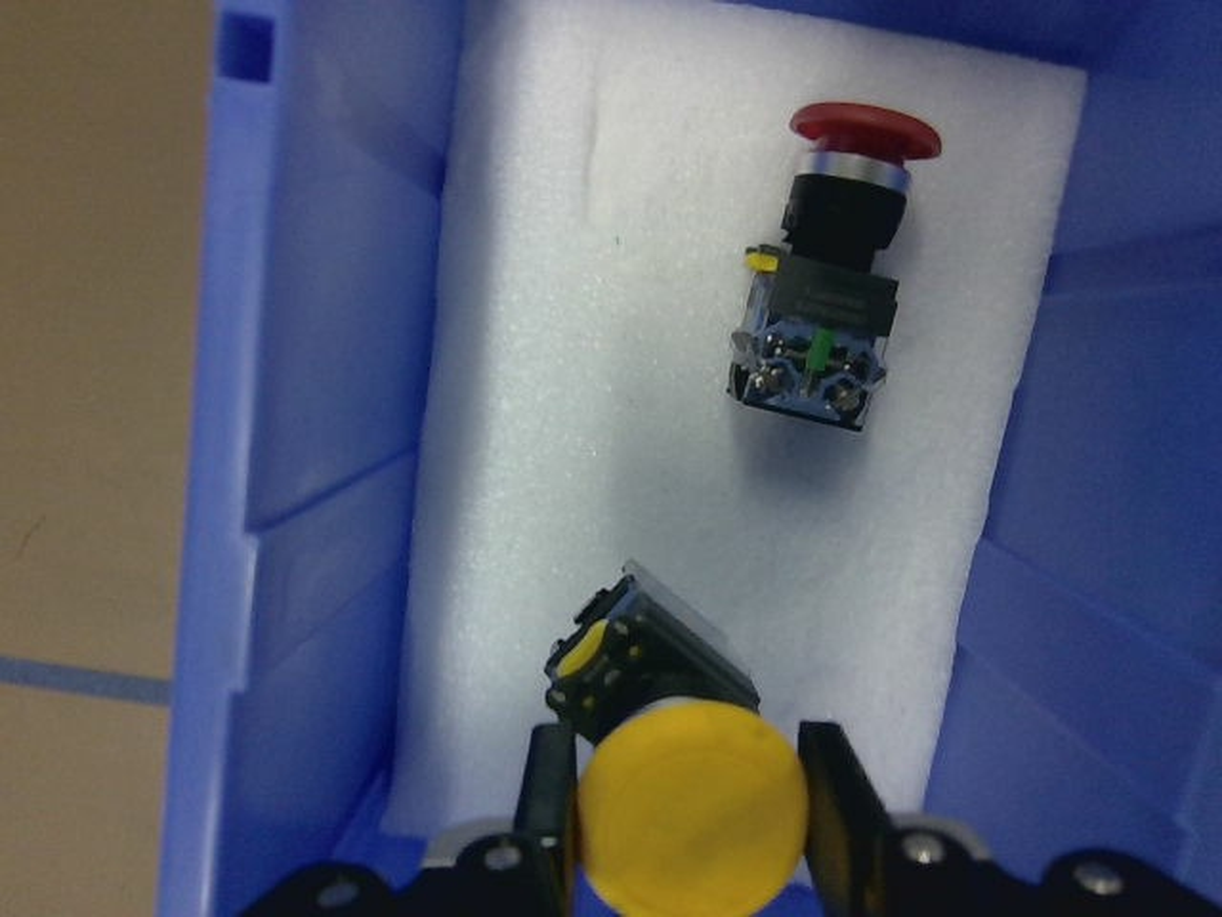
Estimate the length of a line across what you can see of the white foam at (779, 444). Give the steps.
Real size ≈ 16.6 cm
Endpoints: (431, 401), (992, 471)
Size in the image = √((992 - 431)² + (471 - 401)²) = 565 px
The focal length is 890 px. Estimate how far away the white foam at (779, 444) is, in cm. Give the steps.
Depth = focal length × real size / size in the image = 890 × 16.6 / 565 = 26.1 cm
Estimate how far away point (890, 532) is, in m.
0.264
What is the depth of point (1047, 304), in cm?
25.0
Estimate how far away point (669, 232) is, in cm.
25.2
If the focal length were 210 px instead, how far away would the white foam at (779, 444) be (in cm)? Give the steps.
Depth = focal length × real size / size in the image = 210 × 16.6 / 565 = 6.2 cm
